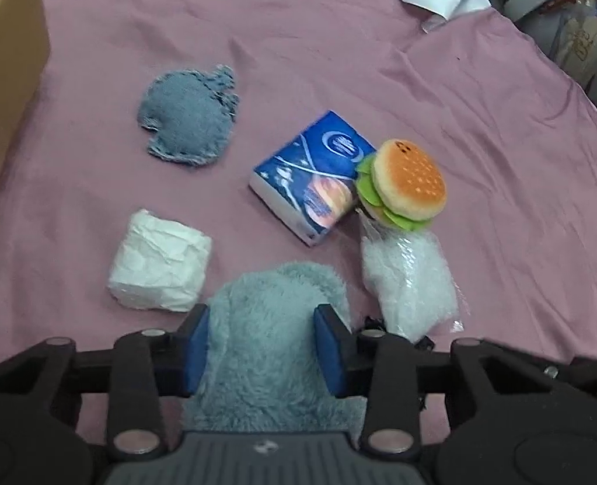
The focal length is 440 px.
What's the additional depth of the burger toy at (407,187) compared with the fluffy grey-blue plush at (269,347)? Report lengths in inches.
3.4 inches
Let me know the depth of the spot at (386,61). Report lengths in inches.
13.4 inches
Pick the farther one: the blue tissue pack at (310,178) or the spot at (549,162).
the spot at (549,162)
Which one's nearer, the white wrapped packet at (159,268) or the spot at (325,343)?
the spot at (325,343)
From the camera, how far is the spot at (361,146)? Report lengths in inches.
10.2 inches
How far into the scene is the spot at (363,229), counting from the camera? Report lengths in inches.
9.0 inches
